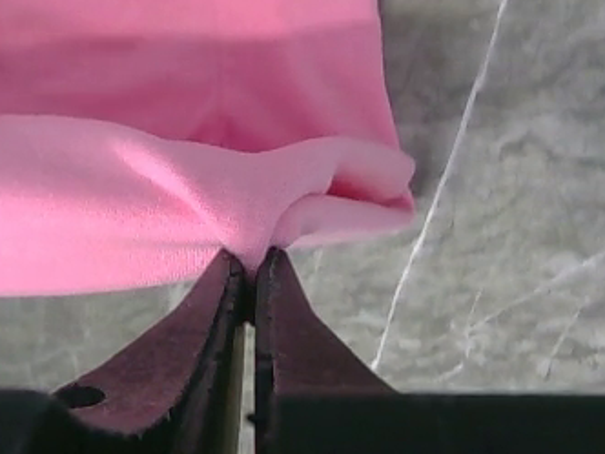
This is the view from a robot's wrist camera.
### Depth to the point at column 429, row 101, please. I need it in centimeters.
~29.1 centimeters

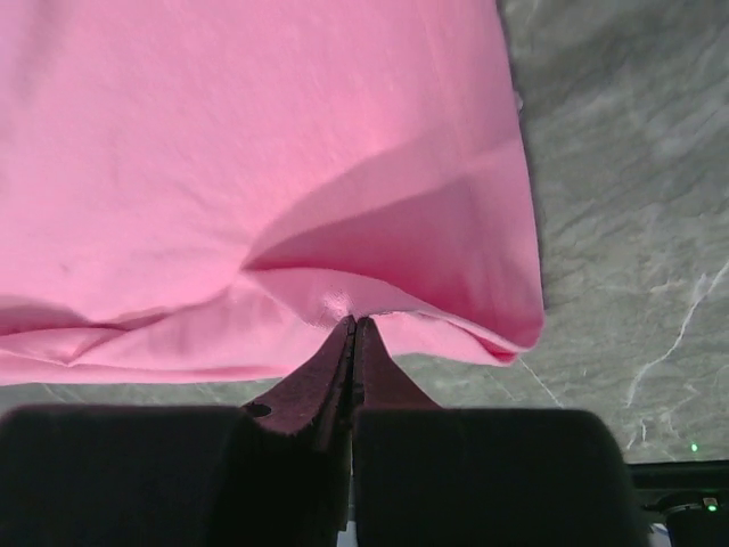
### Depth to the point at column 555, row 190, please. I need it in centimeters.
~16.5 centimeters

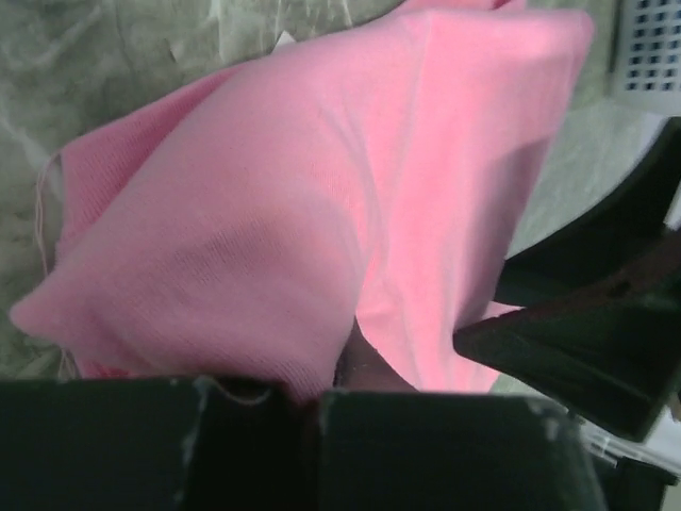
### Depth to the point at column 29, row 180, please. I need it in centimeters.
~9.0 centimeters

